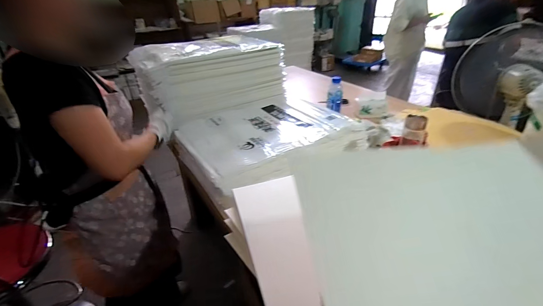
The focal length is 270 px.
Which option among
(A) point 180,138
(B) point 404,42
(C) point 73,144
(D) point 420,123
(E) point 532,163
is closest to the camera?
(E) point 532,163

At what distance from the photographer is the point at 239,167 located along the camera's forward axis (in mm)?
840

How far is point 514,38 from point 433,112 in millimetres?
853

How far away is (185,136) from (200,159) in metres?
0.19

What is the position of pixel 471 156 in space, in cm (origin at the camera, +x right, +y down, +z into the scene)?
(34.1, 0.6, 46.5)

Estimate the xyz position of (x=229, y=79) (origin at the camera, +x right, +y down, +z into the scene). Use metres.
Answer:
(-0.192, -0.336, 1.243)

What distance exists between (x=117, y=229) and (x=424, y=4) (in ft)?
9.20

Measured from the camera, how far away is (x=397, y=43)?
96.95 inches

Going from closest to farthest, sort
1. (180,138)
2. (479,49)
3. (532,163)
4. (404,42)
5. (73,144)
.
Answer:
1. (532,163)
2. (73,144)
3. (180,138)
4. (479,49)
5. (404,42)

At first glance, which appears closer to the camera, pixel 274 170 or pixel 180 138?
pixel 274 170

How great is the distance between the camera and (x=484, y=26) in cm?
187.1

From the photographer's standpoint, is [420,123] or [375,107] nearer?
[420,123]

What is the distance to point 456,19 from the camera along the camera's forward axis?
1.99 meters

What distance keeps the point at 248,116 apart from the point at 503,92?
3.696 feet

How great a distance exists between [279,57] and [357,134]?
0.54 metres

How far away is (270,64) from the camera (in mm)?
1307

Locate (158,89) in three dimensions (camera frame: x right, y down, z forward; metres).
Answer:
(-0.441, -0.249, 1.064)

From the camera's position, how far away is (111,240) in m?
0.81

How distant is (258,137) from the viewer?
3.250ft

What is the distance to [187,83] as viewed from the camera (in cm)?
112.3

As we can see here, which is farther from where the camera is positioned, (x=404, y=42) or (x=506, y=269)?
(x=404, y=42)

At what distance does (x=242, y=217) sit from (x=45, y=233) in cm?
90.7

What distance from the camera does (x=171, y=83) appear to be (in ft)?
3.52
